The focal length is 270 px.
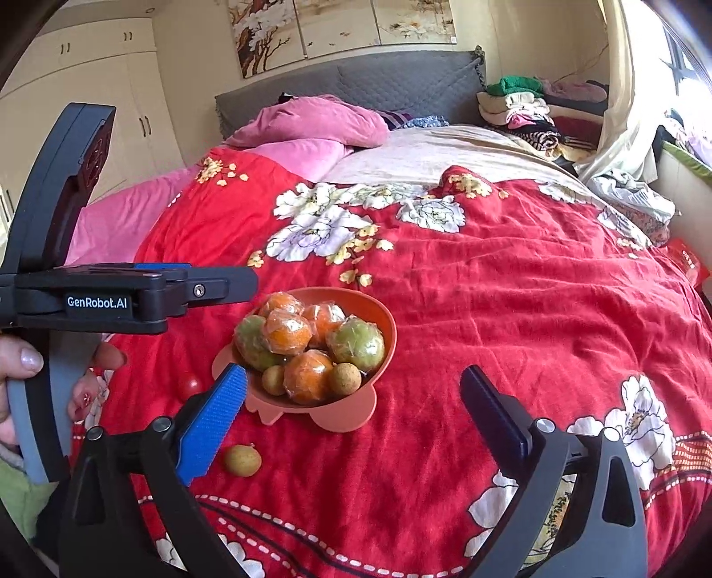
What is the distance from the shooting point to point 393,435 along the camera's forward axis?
0.514ft

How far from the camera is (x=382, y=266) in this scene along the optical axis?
0.967 ft

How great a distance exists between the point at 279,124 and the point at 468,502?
97.7 cm

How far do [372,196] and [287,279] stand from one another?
262 mm

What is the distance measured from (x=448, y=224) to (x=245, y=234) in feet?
1.104

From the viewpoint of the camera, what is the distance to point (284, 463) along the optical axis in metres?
0.160

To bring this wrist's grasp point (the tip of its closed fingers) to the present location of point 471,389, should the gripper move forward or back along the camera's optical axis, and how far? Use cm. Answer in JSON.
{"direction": "back", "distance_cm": 3.3}

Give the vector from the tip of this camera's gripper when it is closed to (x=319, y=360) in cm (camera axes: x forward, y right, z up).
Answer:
(6.3, -2.5, -1.3)

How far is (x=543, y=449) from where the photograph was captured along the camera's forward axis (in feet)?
0.171

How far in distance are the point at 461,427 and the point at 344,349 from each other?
0.098 m

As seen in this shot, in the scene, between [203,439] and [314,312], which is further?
[314,312]

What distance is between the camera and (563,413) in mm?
127

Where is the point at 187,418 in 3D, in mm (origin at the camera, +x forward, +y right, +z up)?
(71, -54, -41)

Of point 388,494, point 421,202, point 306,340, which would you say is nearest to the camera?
point 388,494

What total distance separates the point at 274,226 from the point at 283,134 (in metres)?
0.508

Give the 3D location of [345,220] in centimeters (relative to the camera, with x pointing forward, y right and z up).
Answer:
(40.5, -1.1, 10.9)

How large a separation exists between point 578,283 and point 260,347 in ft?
1.005

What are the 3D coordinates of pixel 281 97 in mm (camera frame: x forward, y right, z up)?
(1539, -504, 1395)

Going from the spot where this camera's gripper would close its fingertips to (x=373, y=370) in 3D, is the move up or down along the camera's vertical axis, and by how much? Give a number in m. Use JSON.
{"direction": "down", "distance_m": 0.020}

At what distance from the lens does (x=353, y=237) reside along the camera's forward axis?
35.4 cm

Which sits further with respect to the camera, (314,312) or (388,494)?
(314,312)

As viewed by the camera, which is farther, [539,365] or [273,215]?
[273,215]

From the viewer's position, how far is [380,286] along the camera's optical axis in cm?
27.7

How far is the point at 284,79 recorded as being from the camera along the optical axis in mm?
1561

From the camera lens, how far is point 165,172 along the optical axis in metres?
2.005

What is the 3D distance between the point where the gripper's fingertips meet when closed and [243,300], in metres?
0.066

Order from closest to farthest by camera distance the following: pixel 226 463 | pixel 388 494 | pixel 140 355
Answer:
pixel 388 494, pixel 226 463, pixel 140 355
